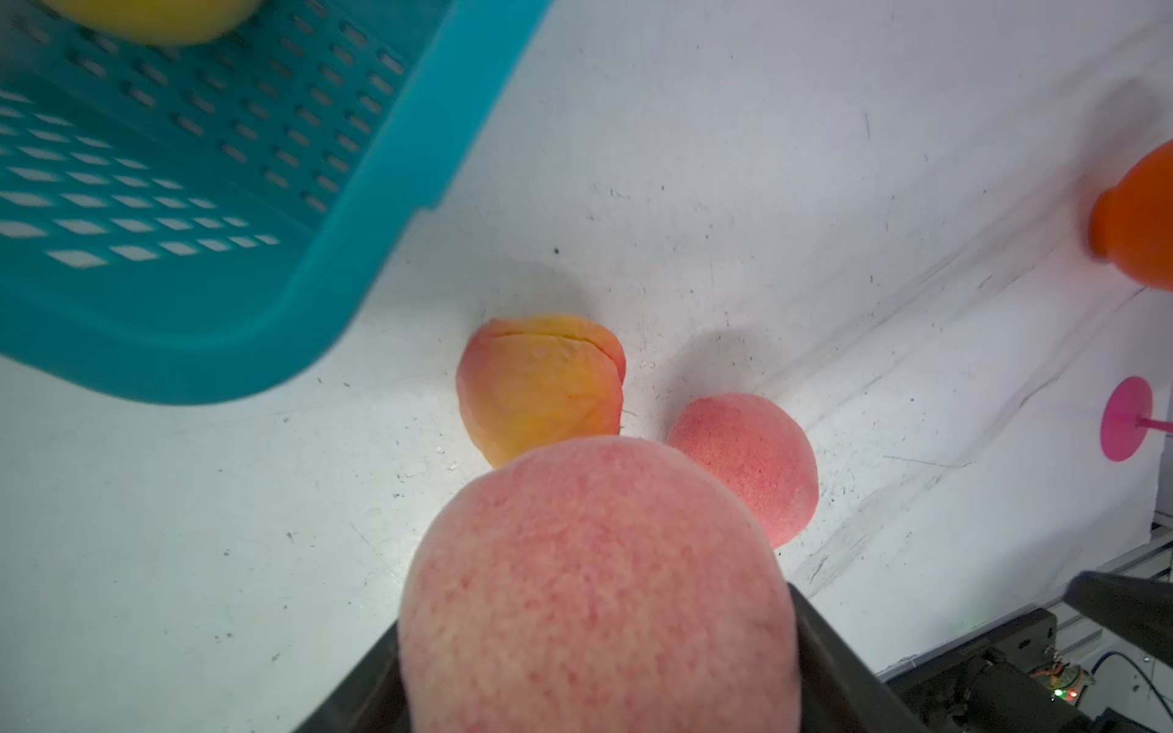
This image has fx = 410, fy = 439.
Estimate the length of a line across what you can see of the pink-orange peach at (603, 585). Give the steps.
Real size ~ 6.4 cm
Opposite edges: (405, 585), (785, 585)
Size in the image = 785 - 405 = 380 px
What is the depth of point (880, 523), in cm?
29.6
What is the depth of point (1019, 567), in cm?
35.6
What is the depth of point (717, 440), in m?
0.187
